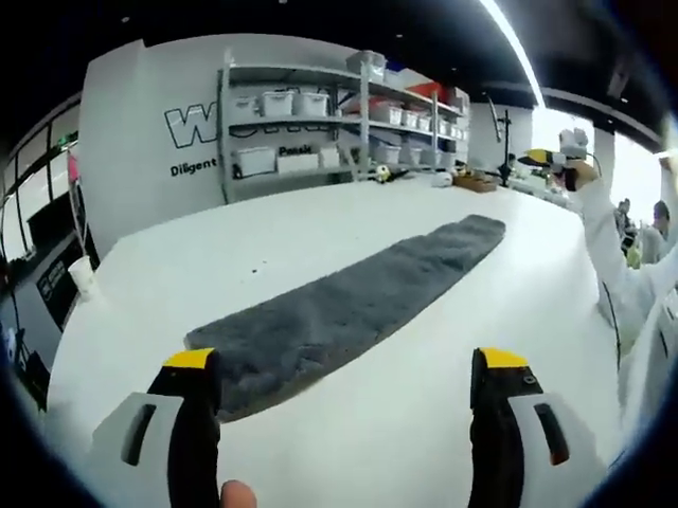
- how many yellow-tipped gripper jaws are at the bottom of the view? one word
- Two
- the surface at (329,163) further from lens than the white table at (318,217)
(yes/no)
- Yes.
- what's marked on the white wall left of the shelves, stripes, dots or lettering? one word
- Lettering
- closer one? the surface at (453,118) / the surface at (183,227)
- The surface at (183,227).
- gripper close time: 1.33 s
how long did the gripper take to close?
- 1.33 s
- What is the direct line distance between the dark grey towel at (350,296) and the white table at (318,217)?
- About 15.1 inches.
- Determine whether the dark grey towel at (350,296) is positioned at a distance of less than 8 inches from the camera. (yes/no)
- No.
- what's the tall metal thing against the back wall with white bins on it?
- It's a shelving rack.
